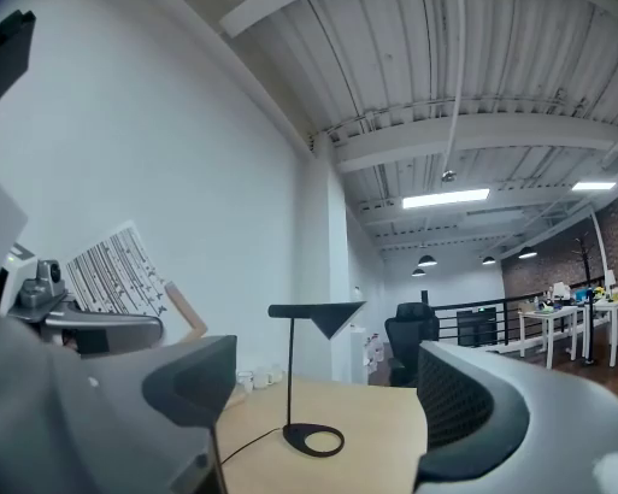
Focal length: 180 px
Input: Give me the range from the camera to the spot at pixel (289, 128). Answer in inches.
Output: Its depth is about 56 in.
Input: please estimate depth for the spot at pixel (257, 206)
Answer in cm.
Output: Approximately 113 cm.
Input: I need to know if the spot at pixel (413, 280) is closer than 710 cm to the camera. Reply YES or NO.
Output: YES.
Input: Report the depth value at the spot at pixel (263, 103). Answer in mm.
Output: 1181 mm, roughly.
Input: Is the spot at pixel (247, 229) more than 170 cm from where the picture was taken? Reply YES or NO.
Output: NO.
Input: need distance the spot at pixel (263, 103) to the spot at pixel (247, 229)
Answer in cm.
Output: Just about 100 cm.
